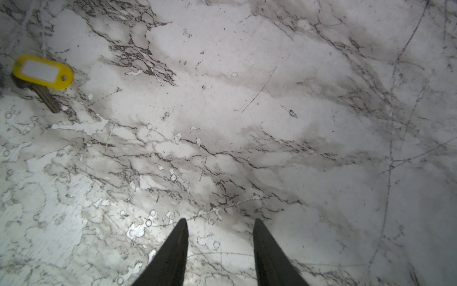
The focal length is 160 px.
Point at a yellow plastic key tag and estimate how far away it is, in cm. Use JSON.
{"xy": [35, 69], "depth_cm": 13.9}
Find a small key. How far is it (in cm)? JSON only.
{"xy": [42, 90], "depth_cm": 14.1}
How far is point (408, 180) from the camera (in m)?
0.146
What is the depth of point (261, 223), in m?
0.087
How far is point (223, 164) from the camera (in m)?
0.142
